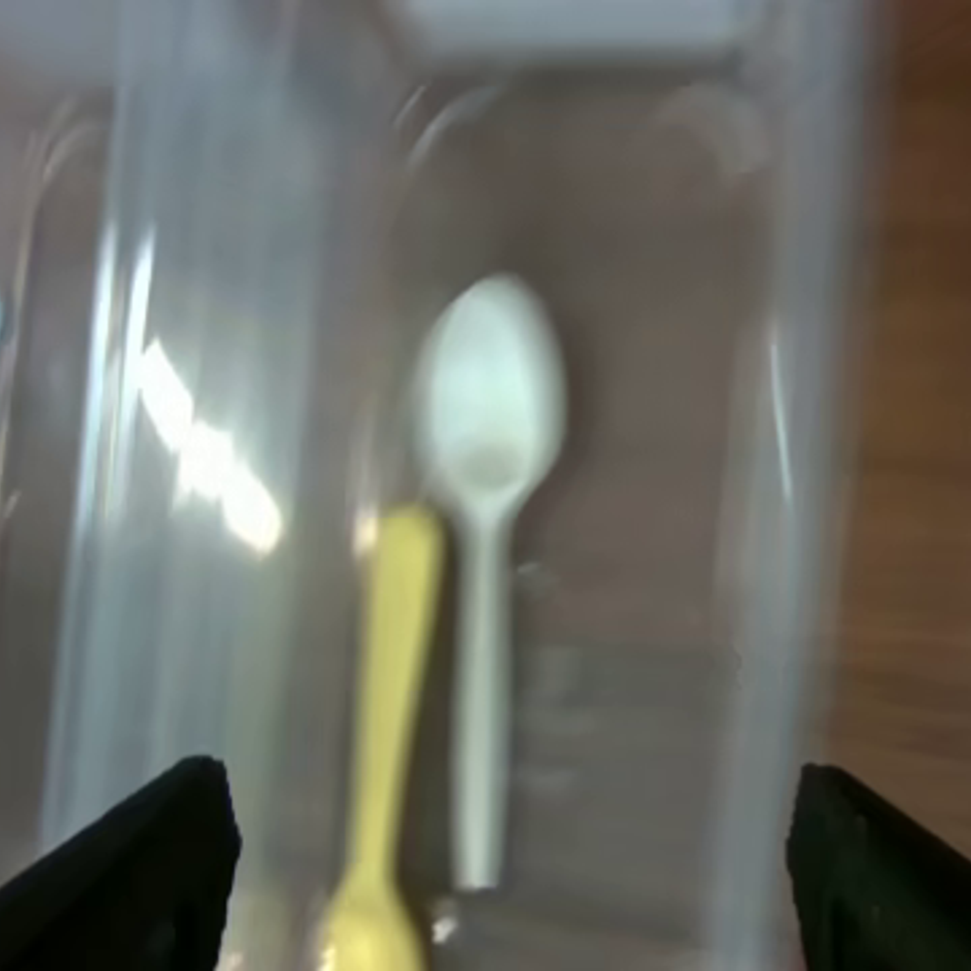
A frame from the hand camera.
[request] What's the spacing between the jaw tips and the spoons seen at (489, 513)? Reply in plain English.
[reply] It measures 6.3 inches.
